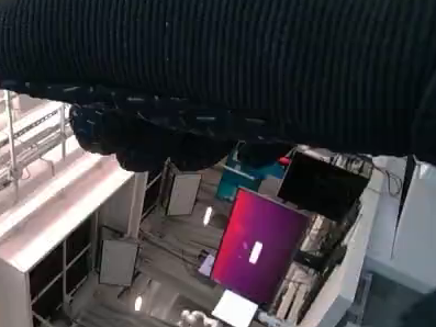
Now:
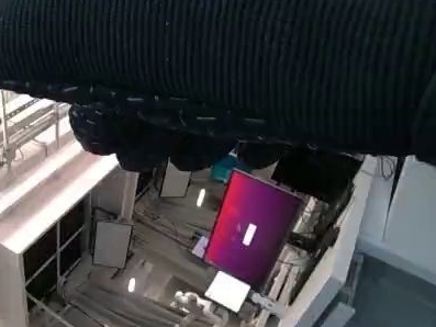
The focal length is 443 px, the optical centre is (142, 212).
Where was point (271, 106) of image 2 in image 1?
on the gripper
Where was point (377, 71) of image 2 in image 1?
on the gripper
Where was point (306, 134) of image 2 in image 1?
on the gripper
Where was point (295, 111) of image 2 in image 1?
on the gripper
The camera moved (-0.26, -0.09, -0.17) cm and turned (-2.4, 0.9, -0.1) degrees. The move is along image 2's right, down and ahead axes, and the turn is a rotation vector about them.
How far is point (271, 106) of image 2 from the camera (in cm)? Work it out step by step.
Match in image 1: it moves with the camera, so can't triangulate
Estimated depth ≈ 6.0 cm
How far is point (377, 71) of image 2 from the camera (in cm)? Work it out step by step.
Match in image 1: it moves with the camera, so can't triangulate
Estimated depth ≈ 5.2 cm
